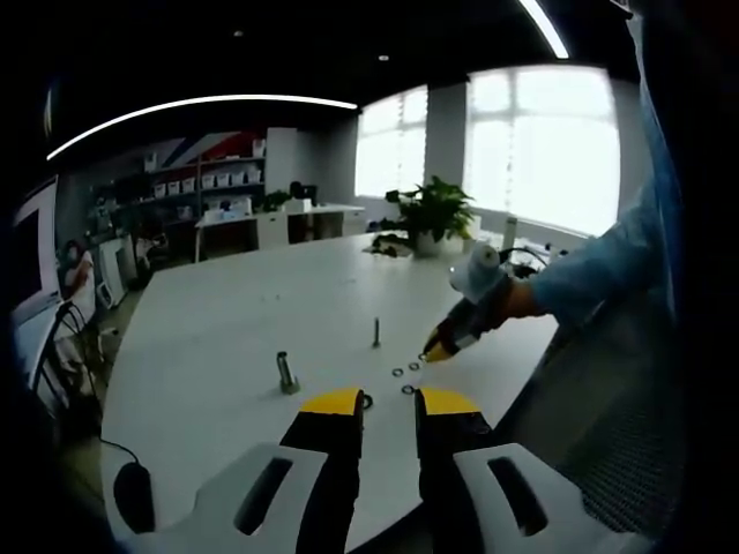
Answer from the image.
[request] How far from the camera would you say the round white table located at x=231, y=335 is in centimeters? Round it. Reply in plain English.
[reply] The distance between the lens and the round white table located at x=231, y=335 is 44 cm.
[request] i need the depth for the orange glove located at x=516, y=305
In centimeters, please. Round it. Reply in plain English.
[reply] Relative to the camera, the orange glove located at x=516, y=305 sits at a depth of 31 cm.
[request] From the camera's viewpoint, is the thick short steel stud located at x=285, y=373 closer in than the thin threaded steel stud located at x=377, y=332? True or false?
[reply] True.
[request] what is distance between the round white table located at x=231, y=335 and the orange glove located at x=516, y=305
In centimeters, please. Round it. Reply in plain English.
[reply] The estimated distance from the orange glove located at x=516, y=305 to the round white table located at x=231, y=335 is 53 cm.
